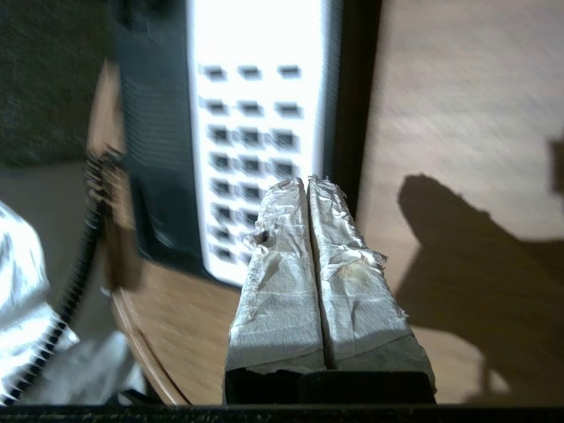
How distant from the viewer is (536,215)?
0.160 metres

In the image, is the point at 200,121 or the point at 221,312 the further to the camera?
the point at 221,312

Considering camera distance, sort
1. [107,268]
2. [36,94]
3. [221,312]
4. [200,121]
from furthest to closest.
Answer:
[36,94], [107,268], [221,312], [200,121]

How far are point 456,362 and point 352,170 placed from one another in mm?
110

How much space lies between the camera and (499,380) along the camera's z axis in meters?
0.181

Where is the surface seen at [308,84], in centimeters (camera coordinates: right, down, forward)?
(1.2, -5.7, 17.0)

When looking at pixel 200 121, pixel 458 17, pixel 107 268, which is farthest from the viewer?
pixel 107 268

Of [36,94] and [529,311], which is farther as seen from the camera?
[36,94]

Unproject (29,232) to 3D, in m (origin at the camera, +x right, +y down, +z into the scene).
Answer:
(-0.379, 0.031, 0.546)

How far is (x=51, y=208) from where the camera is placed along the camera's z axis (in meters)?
0.601

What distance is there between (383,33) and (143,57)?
133 millimetres

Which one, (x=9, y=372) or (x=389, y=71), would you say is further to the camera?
(x=9, y=372)

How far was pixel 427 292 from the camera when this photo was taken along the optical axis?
0.193 m

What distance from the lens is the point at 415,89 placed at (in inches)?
6.89

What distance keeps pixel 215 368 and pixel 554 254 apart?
22.8 cm

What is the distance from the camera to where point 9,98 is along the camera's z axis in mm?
500

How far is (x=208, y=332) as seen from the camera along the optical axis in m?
0.275

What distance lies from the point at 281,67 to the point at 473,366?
17.2 centimetres

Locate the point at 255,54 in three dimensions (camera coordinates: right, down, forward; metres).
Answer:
(-0.013, -0.074, 0.178)

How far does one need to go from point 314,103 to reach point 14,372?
64.8 cm

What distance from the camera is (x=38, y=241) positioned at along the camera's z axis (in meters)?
0.569

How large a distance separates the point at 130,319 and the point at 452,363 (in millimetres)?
251

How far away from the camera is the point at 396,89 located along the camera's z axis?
17.9 cm
